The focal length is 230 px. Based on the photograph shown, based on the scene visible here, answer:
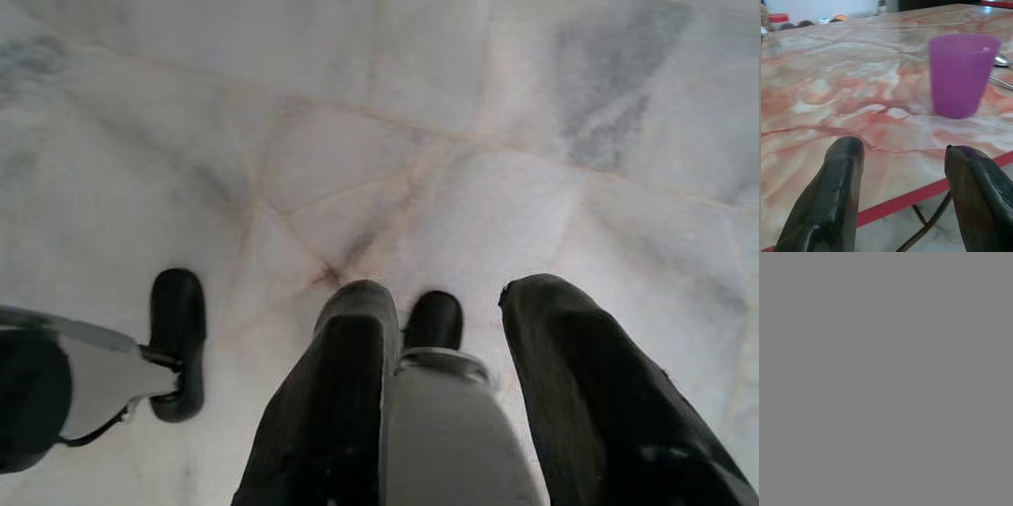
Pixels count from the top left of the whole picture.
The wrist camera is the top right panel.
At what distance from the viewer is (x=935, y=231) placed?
0.886m

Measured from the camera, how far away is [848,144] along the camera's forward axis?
9.4 cm

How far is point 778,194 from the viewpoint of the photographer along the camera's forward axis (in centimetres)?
19.9

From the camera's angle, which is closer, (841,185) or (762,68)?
(841,185)

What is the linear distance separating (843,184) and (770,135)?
244mm

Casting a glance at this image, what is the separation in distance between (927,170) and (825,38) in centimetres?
59.3

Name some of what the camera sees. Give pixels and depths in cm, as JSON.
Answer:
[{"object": "cup", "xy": [962, 74], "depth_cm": 22.6}]

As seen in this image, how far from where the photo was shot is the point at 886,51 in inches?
19.88

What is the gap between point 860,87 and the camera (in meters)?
0.361

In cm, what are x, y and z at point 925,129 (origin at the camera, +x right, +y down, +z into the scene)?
(4.3, 0.4, 25.6)

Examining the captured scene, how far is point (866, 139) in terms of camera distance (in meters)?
0.251

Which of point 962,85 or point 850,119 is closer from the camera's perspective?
point 962,85

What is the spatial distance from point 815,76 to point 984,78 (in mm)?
301

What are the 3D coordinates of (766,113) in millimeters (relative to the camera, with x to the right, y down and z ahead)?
(-173, -18, 318)

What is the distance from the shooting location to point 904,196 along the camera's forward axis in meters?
0.189

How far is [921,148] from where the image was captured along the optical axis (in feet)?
0.757

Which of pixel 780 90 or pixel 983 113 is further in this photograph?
pixel 780 90

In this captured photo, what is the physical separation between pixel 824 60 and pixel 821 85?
140 millimetres
